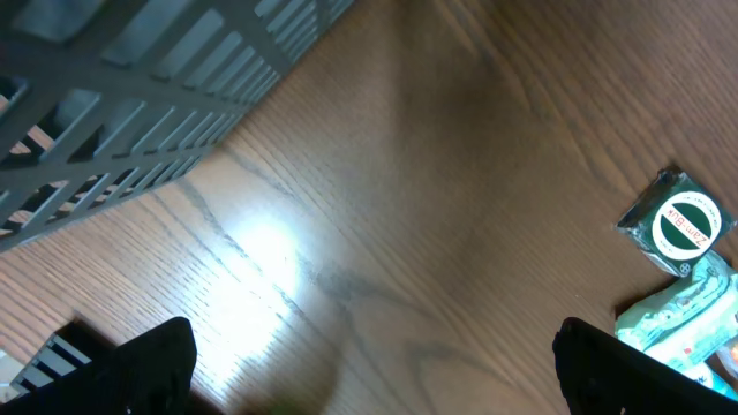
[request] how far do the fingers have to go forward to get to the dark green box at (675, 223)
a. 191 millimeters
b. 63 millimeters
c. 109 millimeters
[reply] a. 191 millimeters
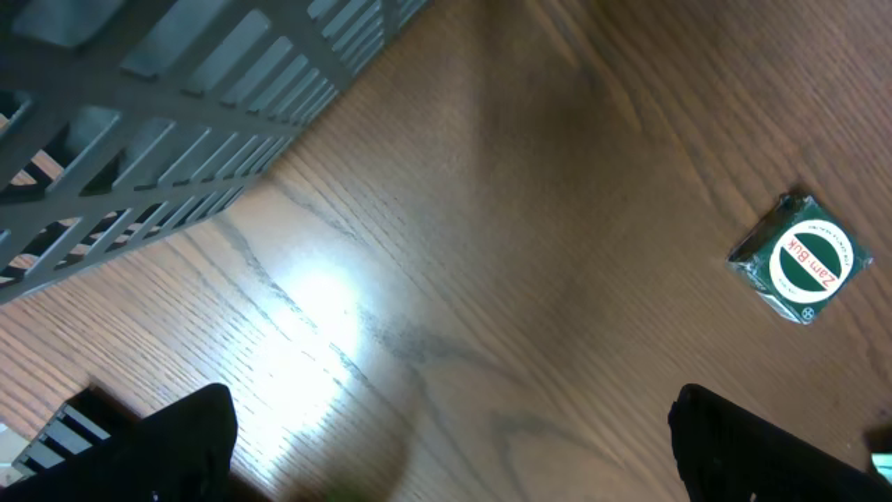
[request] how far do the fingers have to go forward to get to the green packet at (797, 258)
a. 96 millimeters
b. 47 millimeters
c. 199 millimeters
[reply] c. 199 millimeters
